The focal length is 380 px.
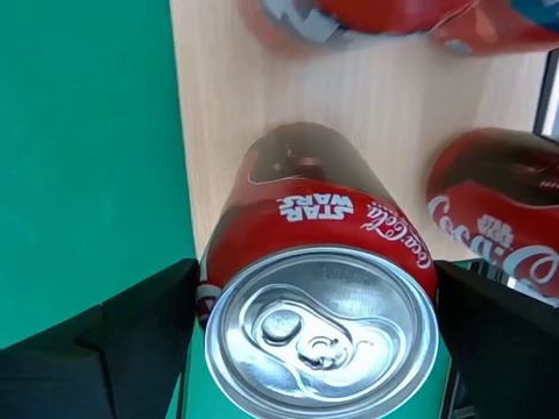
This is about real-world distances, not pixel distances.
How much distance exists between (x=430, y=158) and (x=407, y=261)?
0.454ft

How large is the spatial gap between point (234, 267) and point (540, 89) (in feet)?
0.716

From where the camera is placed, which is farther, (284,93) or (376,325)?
(284,93)

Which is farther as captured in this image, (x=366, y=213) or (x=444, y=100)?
(x=444, y=100)

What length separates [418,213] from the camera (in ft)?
0.727

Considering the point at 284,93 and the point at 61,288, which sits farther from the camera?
the point at 61,288

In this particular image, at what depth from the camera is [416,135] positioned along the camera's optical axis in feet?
0.676

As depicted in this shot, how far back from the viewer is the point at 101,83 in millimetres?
216

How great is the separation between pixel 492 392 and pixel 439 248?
0.536 ft

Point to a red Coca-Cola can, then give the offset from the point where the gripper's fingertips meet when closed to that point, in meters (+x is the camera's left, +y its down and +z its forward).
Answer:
[318, 290], offset (0.001, 0.001, -0.018)

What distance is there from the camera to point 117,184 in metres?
0.235

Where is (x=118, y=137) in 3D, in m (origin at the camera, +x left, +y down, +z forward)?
(0.097, -0.043, 0.227)

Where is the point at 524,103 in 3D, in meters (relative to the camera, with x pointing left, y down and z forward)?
(-0.137, -0.059, 0.208)

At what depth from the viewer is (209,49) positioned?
180mm

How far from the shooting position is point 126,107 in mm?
222

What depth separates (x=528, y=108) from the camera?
0.687ft

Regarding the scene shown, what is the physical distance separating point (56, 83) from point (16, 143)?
43mm

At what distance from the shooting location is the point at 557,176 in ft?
0.443
